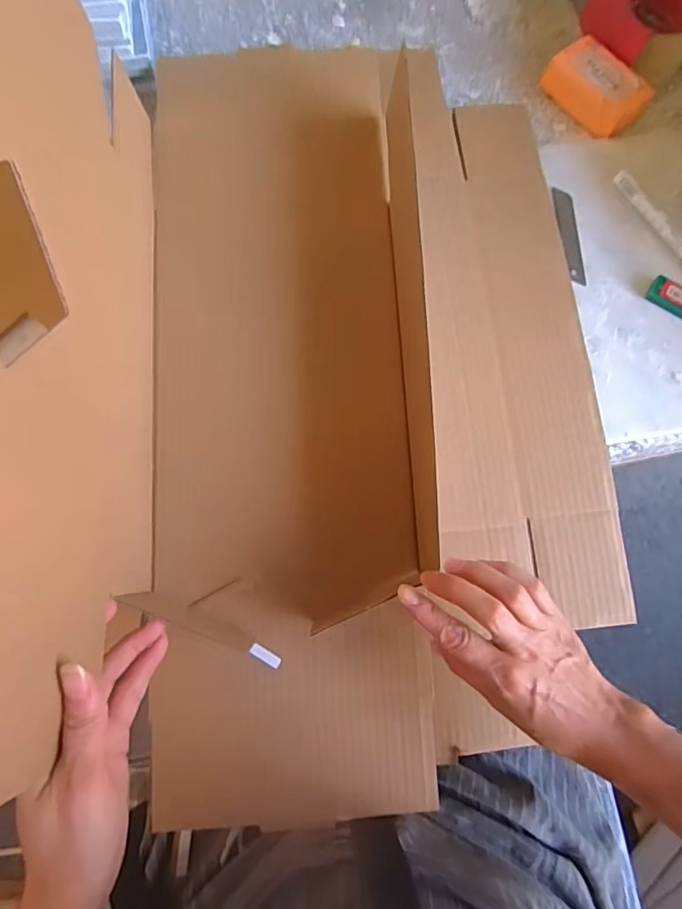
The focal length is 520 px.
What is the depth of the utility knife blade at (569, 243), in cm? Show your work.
Endpoints: (560, 189), (579, 284)
Physical size ~ 9.3 cm
Size in pixels = sqrt((579 - 560)**2 + (284 - 189)**2) = 97 px
Distance from the camera = focal length * physical size / size in pixels = 520 * 9.3 / 97 = 49.9 cm
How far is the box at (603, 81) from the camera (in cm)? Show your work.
Endpoints: (554, 55), (634, 123)
Physical size ~ 10.6 cm
Size in pixels = sqrt((634 - 554)**2 + (123 - 55)**2) = 105 px
Distance from the camera = focal length * physical size / size in pixels = 520 * 10.6 / 105 = 52.5 cm
